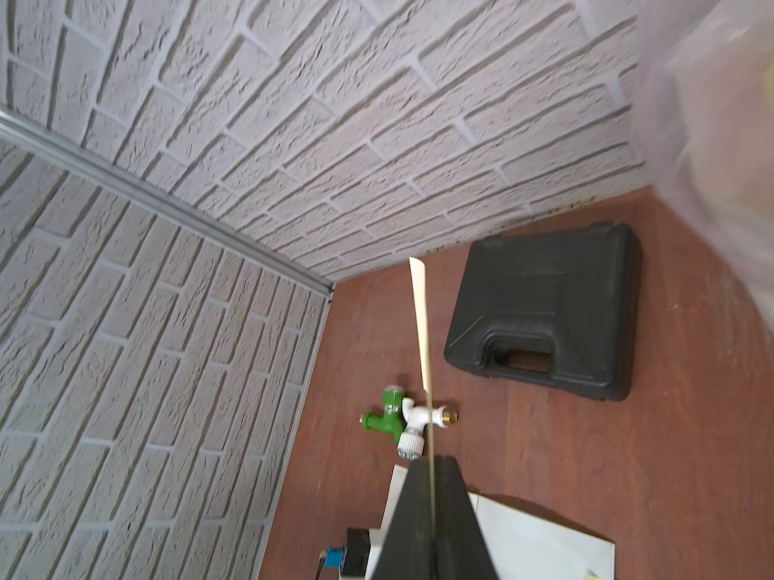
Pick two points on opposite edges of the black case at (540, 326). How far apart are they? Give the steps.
Actual size: about 18.3 cm
Edge pixels: (536, 383), (549, 233)
Apparent size = sqrt((549 - 536)^2 + (383 - 233)^2) = 151 px
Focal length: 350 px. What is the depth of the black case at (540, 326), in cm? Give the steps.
Depth = focal length * actual size / apparent size = 350 * 18.3 / 151 = 42.4 cm
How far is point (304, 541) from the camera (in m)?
0.668
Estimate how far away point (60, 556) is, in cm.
55.5
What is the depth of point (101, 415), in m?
0.615
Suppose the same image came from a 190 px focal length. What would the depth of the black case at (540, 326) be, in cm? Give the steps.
Depth = focal length * actual size / apparent size = 190 * 18.3 / 151 = 23.0 cm
